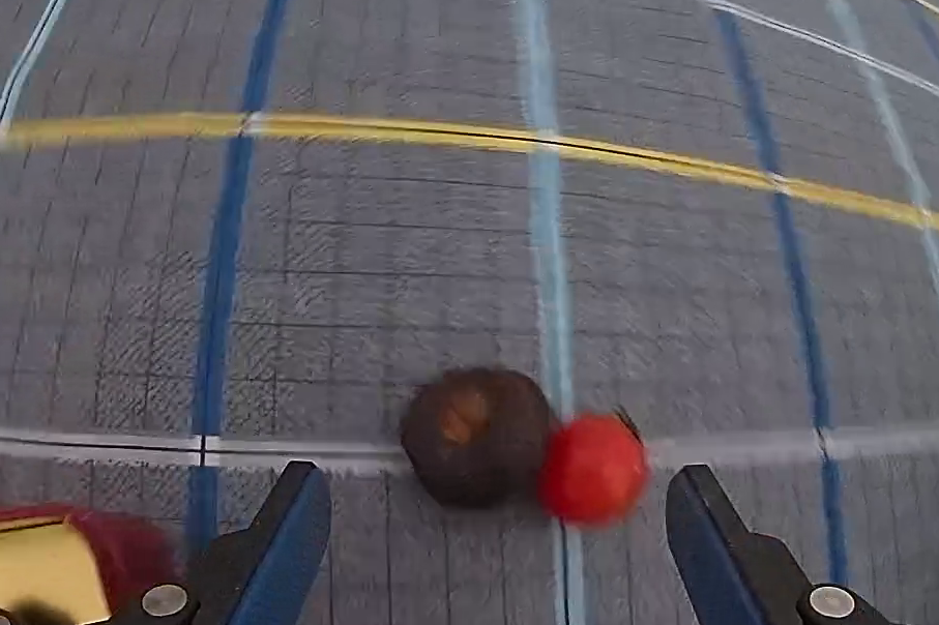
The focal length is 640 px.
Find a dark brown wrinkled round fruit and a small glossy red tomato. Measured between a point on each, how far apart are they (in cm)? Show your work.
Dark brown wrinkled round fruit: pixel (476, 450), depth ≈ 15.3 cm
Small glossy red tomato: pixel (591, 467), depth ≈ 15.9 cm
Difference in the image plane ≈ 3.0 cm
Depth difference = 15.9 - 15.3 = 0.6 cm
Distance = √(difference in the image plane² + depth difference²) = √(3.0² + 0.6²) = 3.1 cm
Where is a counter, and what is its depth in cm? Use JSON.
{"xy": [388, 247], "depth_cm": 19.6}
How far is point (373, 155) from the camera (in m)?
0.21
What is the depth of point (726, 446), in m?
0.20
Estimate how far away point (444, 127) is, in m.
0.22
